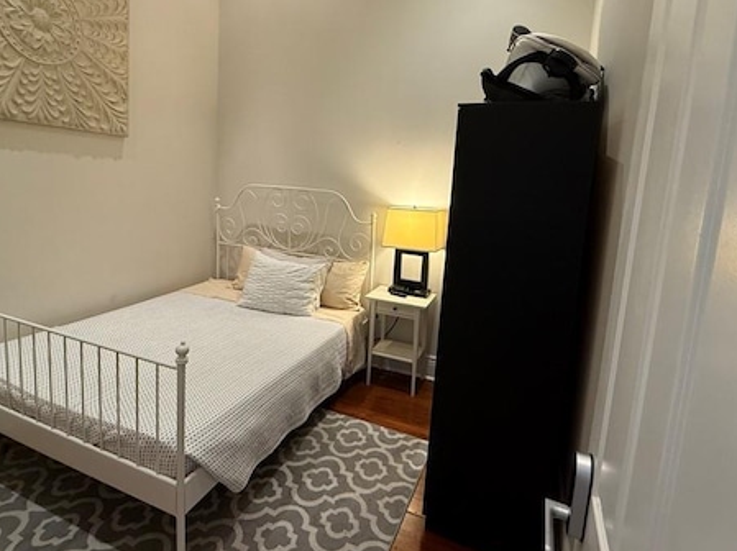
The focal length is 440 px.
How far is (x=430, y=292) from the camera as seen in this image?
314cm

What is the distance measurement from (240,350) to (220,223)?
1.71 m

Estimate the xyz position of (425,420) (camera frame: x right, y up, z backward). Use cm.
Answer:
(34, -88, -286)

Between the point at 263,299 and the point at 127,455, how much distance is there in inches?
56.6

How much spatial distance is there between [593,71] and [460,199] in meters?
0.70

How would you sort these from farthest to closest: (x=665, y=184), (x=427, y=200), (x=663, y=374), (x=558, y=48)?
(x=427, y=200)
(x=558, y=48)
(x=665, y=184)
(x=663, y=374)

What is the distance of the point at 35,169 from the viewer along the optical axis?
7.60 ft

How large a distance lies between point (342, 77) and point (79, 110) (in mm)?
1736

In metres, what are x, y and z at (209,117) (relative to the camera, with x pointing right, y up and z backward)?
(-1.34, 1.33, -3.50)

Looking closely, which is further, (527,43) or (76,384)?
(76,384)

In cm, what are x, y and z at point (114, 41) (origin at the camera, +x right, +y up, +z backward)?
(-161, 147, -256)

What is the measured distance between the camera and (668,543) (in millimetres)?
465

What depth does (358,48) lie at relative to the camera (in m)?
3.06

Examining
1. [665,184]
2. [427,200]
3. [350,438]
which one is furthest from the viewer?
[427,200]

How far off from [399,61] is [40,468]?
314 centimetres

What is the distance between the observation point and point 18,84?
83.8 inches

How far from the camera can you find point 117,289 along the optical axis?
2.95 metres

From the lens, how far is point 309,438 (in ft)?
8.37

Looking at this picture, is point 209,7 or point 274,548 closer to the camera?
point 274,548

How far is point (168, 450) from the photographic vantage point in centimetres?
162

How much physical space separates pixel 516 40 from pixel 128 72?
7.94ft

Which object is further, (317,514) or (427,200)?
(427,200)

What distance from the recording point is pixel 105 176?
8.91 ft
